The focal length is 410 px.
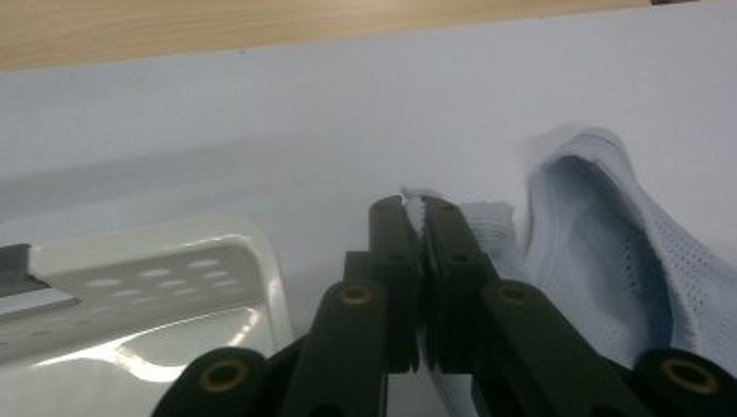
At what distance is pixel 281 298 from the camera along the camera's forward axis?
11.6cm

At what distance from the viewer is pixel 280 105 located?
224mm

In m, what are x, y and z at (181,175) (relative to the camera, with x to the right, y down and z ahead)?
(-0.095, -0.017, 0.206)

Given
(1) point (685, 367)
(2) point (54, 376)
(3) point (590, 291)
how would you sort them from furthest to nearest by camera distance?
(3) point (590, 291) → (2) point (54, 376) → (1) point (685, 367)

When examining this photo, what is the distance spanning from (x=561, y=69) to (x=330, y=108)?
15.4 centimetres

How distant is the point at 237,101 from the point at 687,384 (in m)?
0.22

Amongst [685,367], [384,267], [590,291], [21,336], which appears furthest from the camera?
[590,291]

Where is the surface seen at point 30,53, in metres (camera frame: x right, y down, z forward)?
(-0.197, -0.091, 0.236)

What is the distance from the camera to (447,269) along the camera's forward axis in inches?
3.10

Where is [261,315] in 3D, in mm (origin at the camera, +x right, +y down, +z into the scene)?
(-50, 50, 191)

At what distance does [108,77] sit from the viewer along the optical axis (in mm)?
214

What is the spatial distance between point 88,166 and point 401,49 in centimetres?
18.2

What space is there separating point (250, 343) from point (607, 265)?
0.18 metres

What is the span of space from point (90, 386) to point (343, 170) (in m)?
0.15

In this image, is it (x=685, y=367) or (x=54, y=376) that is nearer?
(x=685, y=367)

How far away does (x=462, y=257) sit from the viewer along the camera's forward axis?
0.268 ft

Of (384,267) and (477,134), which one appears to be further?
(477,134)

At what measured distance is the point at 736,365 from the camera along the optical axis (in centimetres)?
20.4

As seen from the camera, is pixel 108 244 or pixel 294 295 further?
pixel 294 295

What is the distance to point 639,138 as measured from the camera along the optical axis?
0.25 meters

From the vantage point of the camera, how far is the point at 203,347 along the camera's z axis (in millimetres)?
184

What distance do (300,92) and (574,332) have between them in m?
0.20

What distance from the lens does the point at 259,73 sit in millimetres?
228
